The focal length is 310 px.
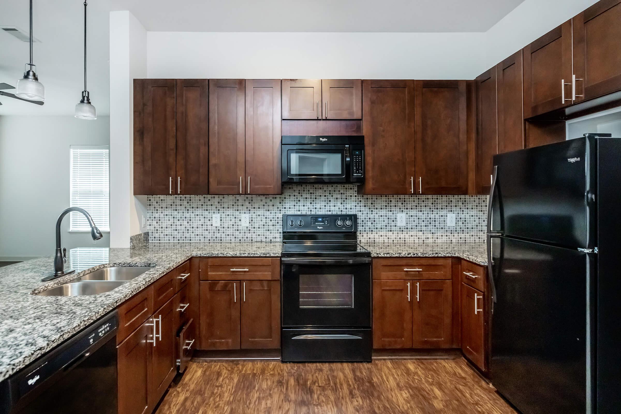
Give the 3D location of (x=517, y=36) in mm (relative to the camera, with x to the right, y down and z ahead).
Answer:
(1772, -1456, 2686)

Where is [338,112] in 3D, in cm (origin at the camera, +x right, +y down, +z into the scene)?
(24, -82, 275)

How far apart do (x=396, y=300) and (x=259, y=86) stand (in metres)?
2.16

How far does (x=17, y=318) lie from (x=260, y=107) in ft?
7.07

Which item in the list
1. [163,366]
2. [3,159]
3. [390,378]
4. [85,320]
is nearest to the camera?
[85,320]

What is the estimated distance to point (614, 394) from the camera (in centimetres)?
138

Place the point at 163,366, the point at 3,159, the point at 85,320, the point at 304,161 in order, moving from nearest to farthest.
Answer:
the point at 85,320
the point at 163,366
the point at 304,161
the point at 3,159

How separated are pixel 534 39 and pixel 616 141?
159 cm

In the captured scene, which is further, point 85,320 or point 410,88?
point 410,88

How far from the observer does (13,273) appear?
5.74 ft

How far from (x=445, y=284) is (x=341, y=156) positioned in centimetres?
135

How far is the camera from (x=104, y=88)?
15.0ft

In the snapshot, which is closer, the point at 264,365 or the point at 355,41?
the point at 264,365

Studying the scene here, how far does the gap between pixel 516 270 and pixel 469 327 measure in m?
0.79

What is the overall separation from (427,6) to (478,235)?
2.12m

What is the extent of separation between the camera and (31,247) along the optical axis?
5.89 meters

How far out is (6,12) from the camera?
2.65 m

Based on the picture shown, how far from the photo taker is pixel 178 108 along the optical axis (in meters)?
2.74

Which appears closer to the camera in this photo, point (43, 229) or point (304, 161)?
point (304, 161)

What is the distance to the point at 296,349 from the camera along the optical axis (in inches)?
97.1

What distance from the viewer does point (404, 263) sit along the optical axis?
254cm

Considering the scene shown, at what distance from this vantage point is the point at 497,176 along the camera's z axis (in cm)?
200

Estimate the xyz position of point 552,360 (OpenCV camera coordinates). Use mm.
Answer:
(1207, 769, 1570)
